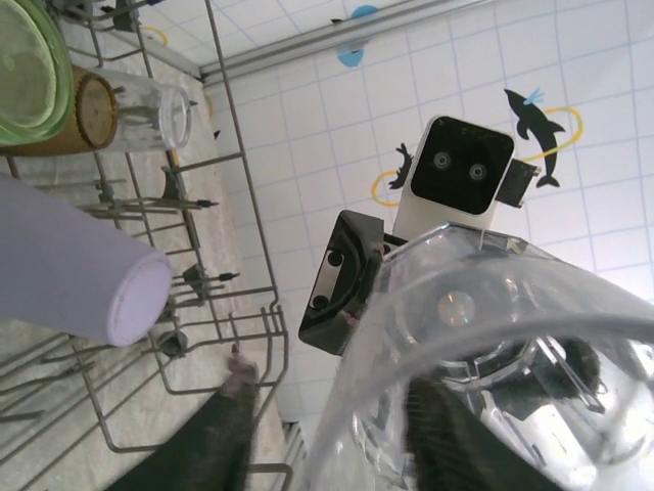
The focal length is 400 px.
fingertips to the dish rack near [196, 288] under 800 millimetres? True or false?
True
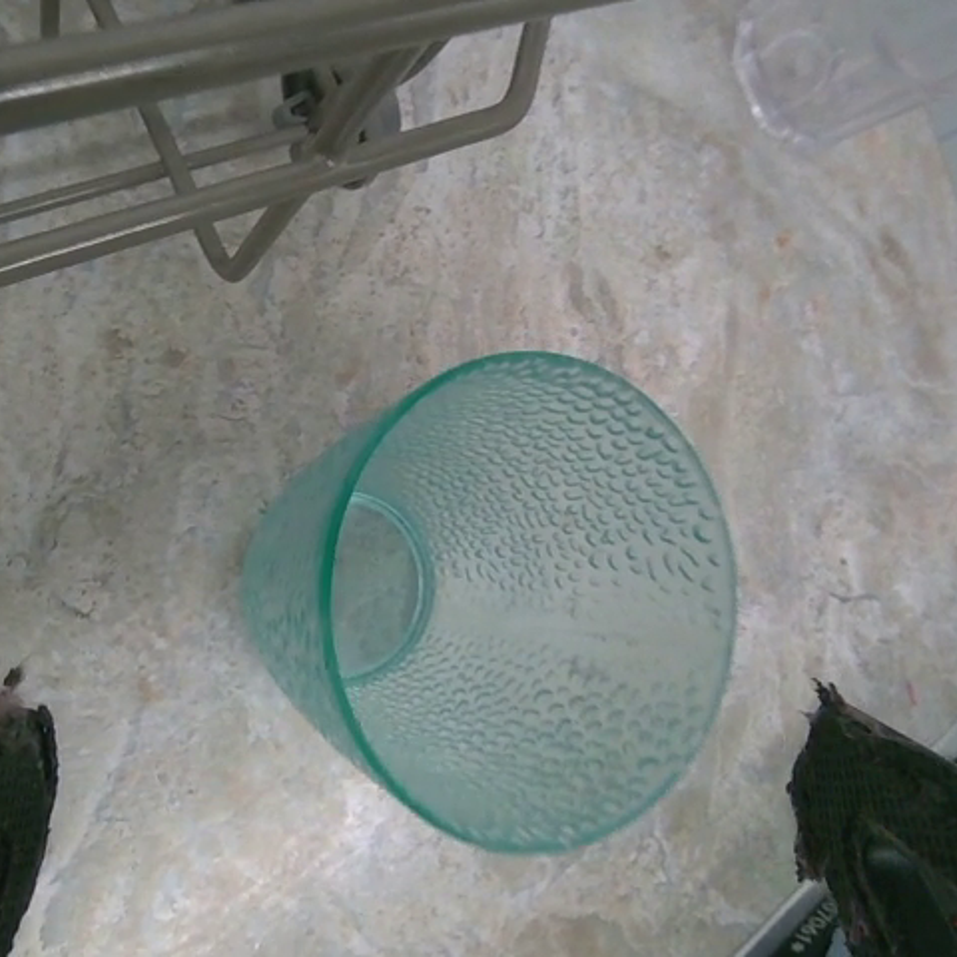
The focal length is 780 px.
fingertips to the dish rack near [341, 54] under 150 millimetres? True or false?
True
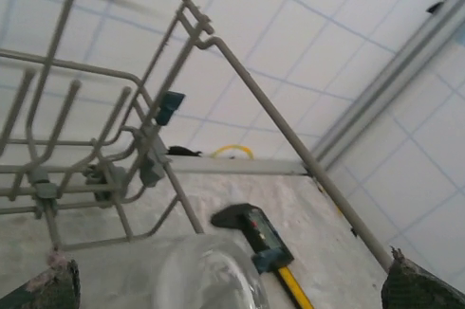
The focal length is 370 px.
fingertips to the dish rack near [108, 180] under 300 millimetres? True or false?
True
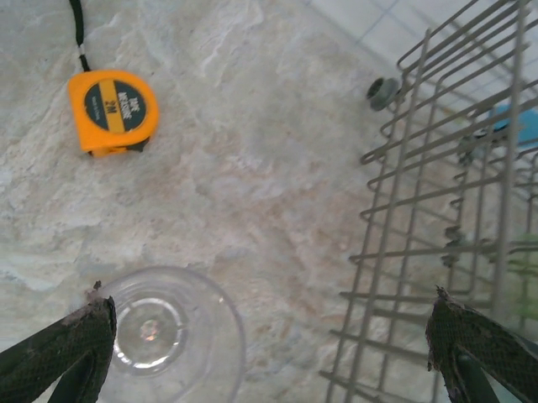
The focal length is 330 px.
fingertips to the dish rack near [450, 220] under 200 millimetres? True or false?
False
